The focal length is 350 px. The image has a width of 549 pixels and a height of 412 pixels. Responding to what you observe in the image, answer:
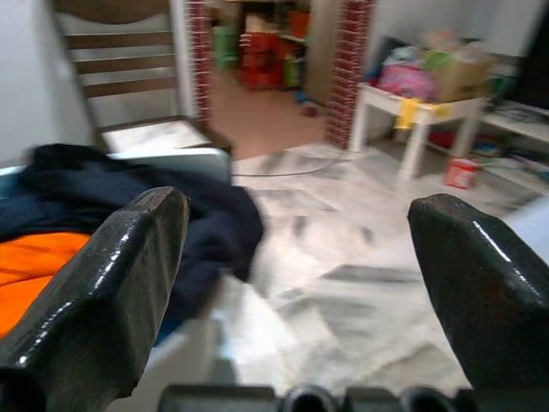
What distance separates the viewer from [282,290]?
3.848 feet

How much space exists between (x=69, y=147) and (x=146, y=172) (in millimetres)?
116

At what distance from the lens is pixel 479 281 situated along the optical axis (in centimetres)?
6.9

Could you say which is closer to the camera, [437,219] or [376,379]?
[437,219]

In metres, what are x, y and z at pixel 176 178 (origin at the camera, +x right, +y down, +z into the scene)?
(-0.142, -0.039, 0.514)

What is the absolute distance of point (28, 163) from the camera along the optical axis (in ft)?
1.468

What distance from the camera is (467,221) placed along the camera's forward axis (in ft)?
0.252

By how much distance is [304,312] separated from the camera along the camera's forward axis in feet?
3.603

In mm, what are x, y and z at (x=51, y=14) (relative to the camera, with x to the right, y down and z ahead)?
(-678, -585, 1074)

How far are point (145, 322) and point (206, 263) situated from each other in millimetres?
311

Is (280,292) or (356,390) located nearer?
(356,390)

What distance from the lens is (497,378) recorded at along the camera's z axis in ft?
0.220

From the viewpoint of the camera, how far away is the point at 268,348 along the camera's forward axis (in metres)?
0.992

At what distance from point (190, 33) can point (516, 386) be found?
148.7cm

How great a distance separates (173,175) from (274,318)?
0.699m

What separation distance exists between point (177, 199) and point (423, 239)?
0.068 metres

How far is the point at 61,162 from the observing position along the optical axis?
464 millimetres

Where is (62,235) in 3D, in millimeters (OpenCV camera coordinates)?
(-243, 35, 403)

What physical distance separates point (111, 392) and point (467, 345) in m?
0.073

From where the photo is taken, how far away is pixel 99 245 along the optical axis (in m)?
0.067

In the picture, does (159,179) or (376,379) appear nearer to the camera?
(159,179)

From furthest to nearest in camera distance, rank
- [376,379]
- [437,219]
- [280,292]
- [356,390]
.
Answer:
1. [280,292]
2. [376,379]
3. [437,219]
4. [356,390]

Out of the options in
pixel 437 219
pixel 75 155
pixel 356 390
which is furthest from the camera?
pixel 75 155
